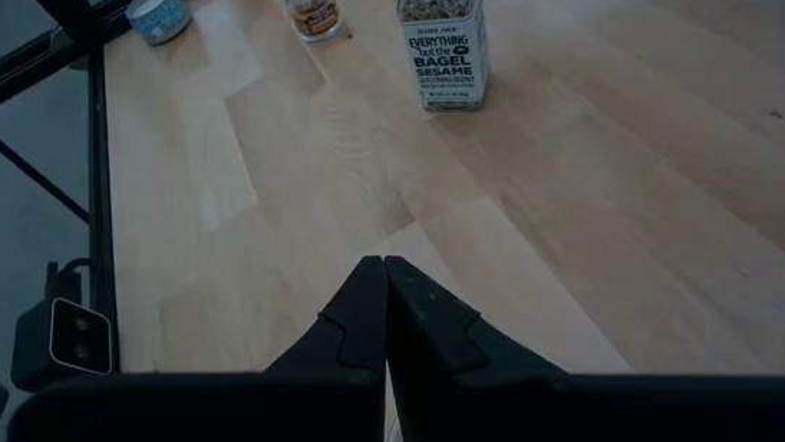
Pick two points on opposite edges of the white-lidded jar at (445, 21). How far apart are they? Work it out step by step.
True size ~ 4.5 cm
Edges: (402, 27), (482, 16)
Size in pixels = sqrt((482 - 402)**2 + (27 - 16)**2) = 81 px
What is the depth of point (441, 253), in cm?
26.1
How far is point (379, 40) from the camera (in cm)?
39.2
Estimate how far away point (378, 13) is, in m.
0.416
